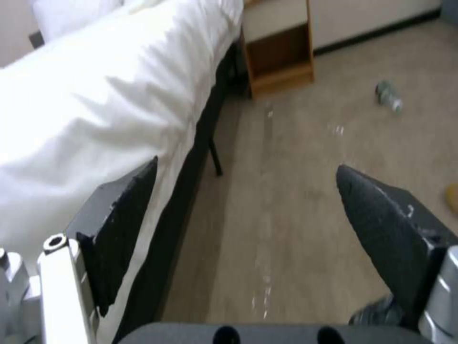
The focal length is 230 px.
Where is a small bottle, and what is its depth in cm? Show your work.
Location: (389, 96)
Edge pixels: (378, 83), (397, 111)
Apparent size = sqrt((397 - 378)^2 + (111 - 83)^2) = 34 px
True size ≈ 14.5 cm
Distance from the camera = focal length * true size / apparent size = 230 * 14.5 / 34 = 98.1 cm
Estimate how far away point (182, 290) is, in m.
0.764
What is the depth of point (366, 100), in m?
1.152
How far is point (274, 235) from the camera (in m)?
0.786
